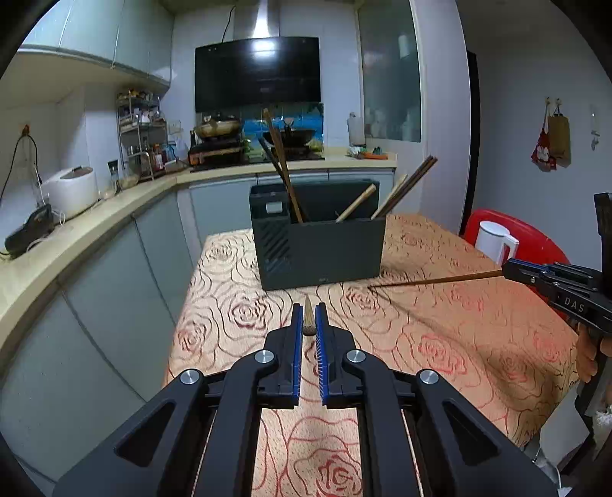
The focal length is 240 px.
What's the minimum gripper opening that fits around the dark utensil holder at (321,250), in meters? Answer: 0.207 meters
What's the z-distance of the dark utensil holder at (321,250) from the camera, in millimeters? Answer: 370 millimeters
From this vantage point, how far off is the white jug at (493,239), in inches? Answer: 25.6 inches
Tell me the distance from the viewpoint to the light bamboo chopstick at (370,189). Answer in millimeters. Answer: 318 millimeters
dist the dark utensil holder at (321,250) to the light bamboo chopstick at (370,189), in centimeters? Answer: 12.2 centimeters
